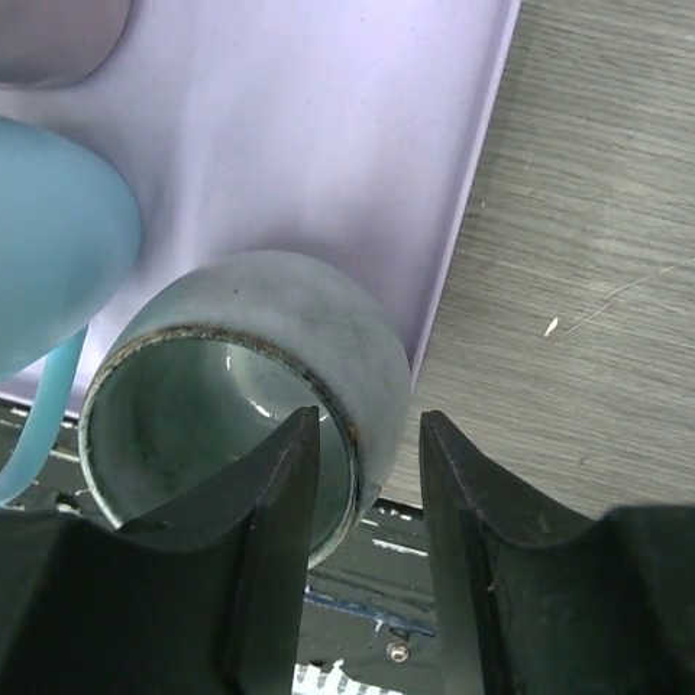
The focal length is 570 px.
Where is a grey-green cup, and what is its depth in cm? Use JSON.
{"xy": [262, 333], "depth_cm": 14.2}
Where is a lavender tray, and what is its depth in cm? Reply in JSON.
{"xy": [312, 126], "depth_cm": 20.2}
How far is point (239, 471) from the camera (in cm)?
10.0
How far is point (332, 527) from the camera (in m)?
0.16
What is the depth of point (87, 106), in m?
0.21
